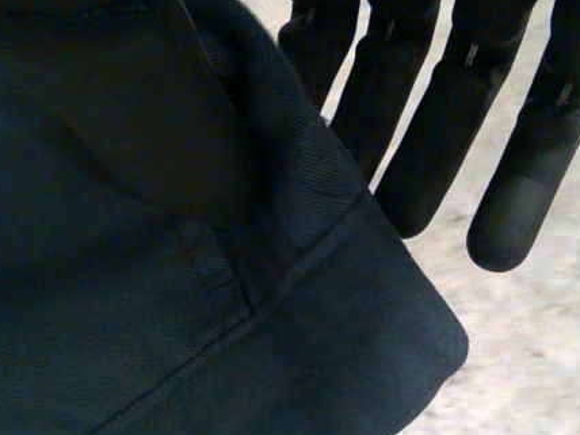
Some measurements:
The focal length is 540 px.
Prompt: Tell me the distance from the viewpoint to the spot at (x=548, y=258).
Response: approximately 431 mm

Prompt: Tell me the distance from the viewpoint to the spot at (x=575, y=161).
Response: approximately 434 mm

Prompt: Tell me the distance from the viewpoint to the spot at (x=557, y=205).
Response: approximately 435 mm

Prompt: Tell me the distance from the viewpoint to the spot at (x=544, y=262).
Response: approximately 432 mm

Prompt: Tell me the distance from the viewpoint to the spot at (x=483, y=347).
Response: approximately 446 mm

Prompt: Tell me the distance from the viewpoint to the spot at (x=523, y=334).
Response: approximately 429 mm

